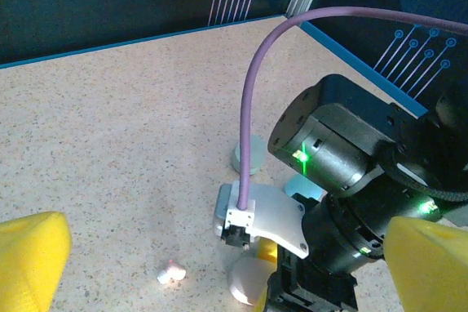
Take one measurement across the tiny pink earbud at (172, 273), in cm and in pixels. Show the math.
Actual size ≈ 2.2 cm
Edge pixels: (165, 283), (179, 265)
Size in the image = √((179 - 165)² + (283 - 265)²) = 23 px
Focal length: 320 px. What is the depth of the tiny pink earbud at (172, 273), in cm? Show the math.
Depth = focal length × actual size / size in the image = 320 × 2.2 / 23 = 30.6 cm
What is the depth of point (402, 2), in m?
0.656
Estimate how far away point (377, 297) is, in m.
0.352
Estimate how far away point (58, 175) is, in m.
0.366
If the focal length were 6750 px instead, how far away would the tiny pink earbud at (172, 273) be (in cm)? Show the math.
Depth = focal length × actual size / size in the image = 6750 × 2.2 / 23 = 645.7 cm
